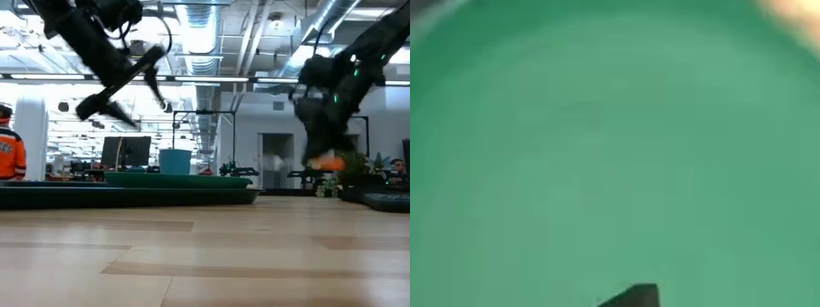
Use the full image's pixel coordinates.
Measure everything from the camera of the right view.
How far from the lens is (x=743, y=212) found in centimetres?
26.0

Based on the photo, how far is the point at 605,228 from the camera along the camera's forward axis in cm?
23.7

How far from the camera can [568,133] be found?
0.235 metres

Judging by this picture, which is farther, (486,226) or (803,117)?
(803,117)

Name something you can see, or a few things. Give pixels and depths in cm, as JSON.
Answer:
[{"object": "plate", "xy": [591, 177], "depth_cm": 23.7}]

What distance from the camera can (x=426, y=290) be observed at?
209mm

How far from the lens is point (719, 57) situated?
0.830 ft

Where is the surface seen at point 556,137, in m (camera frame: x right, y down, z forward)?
(-0.019, -0.005, 0.233)

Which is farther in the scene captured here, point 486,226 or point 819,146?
point 819,146

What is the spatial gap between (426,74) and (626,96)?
6.9 centimetres

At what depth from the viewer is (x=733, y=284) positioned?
251 mm

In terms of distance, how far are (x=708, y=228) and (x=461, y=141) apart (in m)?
0.097

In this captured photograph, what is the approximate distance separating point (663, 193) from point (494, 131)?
0.066 meters

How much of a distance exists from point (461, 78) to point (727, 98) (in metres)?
0.100

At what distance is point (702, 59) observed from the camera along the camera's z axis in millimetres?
252

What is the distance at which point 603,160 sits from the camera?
9.43 inches

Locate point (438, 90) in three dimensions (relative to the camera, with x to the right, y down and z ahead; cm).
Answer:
(-5.2, -1.9, 21.2)
